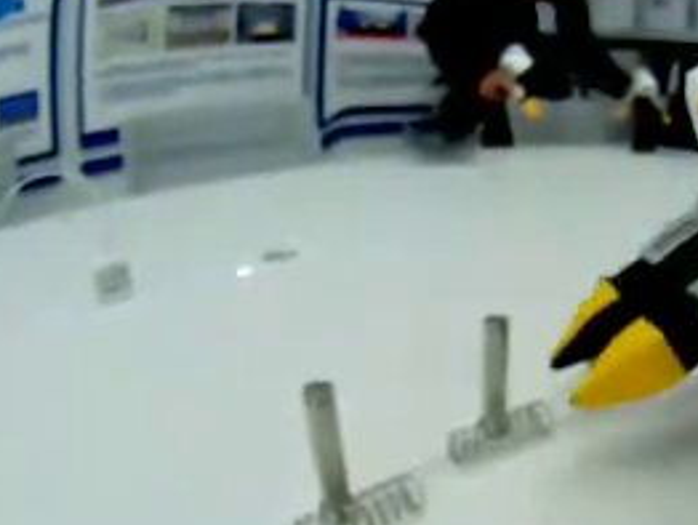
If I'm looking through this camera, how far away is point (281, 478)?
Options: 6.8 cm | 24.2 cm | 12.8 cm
24.2 cm
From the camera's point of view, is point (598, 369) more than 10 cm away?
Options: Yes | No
Yes
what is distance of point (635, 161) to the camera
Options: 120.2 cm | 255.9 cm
120.2 cm
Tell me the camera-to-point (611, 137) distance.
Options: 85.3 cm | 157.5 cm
157.5 cm
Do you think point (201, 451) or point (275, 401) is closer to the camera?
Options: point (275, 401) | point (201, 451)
point (201, 451)
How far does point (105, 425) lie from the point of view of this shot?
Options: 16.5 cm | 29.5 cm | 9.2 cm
29.5 cm
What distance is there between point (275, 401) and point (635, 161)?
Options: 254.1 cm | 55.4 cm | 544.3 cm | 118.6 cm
118.6 cm
